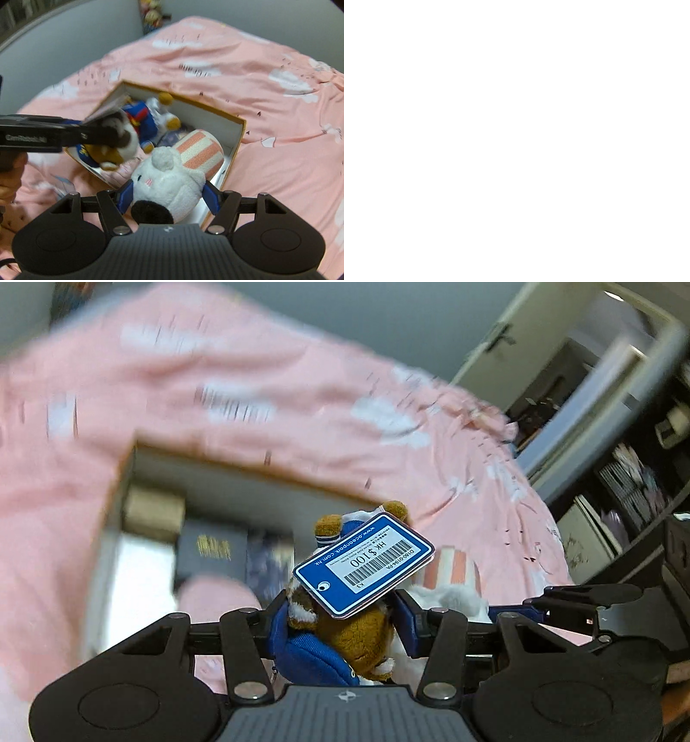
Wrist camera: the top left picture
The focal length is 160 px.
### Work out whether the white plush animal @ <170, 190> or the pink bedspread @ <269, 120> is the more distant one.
That's the pink bedspread.

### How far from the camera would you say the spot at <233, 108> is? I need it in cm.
It's roughly 40.7 cm from the lens.

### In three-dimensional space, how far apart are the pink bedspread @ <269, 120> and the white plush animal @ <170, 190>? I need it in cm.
approx 39.1 cm

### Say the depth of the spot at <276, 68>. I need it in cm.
Around 48.1 cm.

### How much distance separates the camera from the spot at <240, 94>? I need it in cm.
Somewhere near 42.8 cm.

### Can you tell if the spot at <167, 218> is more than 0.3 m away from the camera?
no

